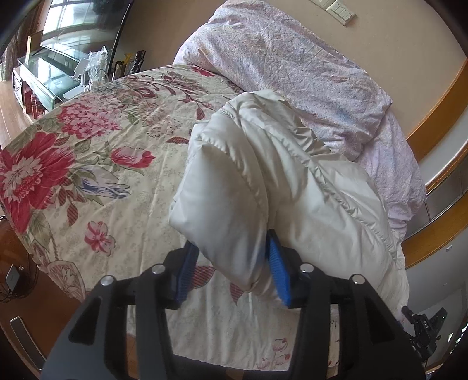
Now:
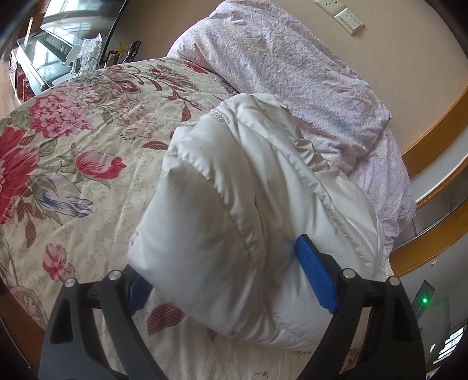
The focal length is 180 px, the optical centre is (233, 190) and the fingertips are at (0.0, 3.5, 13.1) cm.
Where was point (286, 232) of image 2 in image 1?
[283, 197]
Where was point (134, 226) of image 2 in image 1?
[167, 202]
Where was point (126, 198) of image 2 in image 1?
[158, 182]
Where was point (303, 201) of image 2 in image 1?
[296, 174]
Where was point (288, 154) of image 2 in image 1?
[282, 139]
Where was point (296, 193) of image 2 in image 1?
[289, 168]
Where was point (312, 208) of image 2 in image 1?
[304, 180]
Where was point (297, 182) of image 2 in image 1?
[290, 160]
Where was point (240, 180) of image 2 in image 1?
[246, 154]
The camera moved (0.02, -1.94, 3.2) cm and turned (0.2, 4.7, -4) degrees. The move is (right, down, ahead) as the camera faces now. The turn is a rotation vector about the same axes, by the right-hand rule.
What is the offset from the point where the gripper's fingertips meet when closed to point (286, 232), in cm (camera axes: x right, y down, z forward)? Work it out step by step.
Same point in image 1: (283, 197)
Lens distortion: small
With the camera's turn undone = (283, 197) rotated by (-0.2, -4.7, 4) degrees = (267, 200)
Disparity in y = 200 - 232 = -32 px
Pixels from centre = 200 - 190 = 10 px
Depth = (focal length * move down - pixels from centre * move ahead) / disparity = (180 * (-1.94) - 10 * 3.2) / (-32) = (-349.2 - 32) / (-32) = -381.2 / (-32) = 11.9 cm
Right of the camera ≈ 3.7 cm
Down from the camera ≈ 2.9 cm
Offset = (right, down, depth) - fingertips = (3.7, 2.9, 11.9) - (0.0, 3.5, 13.1) = (3.7, -0.6, -1.2) cm
Between the fingers? maybe
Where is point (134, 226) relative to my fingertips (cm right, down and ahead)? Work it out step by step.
Same point in image 1: (167, 202)
Lens distortion: too large to triangulate
Estimated depth ≈ 12.0 cm
Right of the camera ≈ -7.5 cm
Down from the camera ≈ 2.8 cm
Offset = (right, down, depth) - fingertips = (-7.5, 2.8, 12.0) - (0.0, 3.5, 13.1) = (-7.5, -0.7, -1.1) cm
Between the fingers? no
